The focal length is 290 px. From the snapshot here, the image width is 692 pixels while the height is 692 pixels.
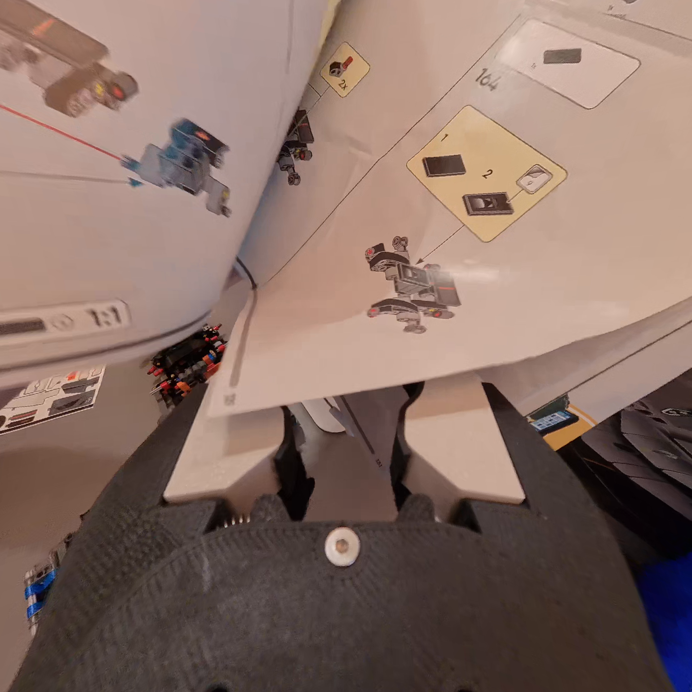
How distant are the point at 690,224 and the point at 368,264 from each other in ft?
0.331

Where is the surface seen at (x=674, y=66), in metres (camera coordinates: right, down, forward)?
(0.105, -0.090, 0.093)

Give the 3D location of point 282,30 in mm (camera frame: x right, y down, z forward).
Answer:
(-20, -98, 90)

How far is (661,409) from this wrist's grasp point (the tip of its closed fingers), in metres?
0.182

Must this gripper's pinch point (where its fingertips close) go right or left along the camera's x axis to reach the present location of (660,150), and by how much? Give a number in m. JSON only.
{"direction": "right", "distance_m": 0.100}

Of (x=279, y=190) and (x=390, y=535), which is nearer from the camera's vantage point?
(x=390, y=535)

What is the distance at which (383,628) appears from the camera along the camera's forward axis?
41 mm

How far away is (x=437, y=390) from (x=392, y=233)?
0.232ft

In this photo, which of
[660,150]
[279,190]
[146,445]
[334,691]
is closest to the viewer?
[334,691]

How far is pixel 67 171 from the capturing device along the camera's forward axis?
0.064 metres

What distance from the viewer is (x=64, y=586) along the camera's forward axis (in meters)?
0.048

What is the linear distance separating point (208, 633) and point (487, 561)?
43mm

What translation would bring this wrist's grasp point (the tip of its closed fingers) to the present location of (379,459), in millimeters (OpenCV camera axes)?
(18, 79, 11)

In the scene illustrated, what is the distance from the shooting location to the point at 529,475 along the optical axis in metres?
0.065

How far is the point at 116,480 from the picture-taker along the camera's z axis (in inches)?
2.48

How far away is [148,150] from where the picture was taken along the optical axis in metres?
0.073

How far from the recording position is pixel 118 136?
69 millimetres

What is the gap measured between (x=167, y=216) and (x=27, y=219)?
0.028m

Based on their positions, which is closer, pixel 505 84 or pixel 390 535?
pixel 390 535

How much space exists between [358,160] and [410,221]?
0.142 feet

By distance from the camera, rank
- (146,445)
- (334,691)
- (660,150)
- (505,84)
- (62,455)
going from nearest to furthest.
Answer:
(334,691), (146,445), (660,150), (505,84), (62,455)

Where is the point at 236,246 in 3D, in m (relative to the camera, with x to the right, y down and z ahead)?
(-0.039, -0.036, 0.104)

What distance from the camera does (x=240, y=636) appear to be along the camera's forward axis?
4.0 centimetres

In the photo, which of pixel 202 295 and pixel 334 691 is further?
pixel 202 295

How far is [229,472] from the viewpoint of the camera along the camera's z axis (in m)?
0.065

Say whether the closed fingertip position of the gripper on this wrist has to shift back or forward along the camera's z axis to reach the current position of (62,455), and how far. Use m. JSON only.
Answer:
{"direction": "forward", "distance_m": 0.197}

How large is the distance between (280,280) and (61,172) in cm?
7.9
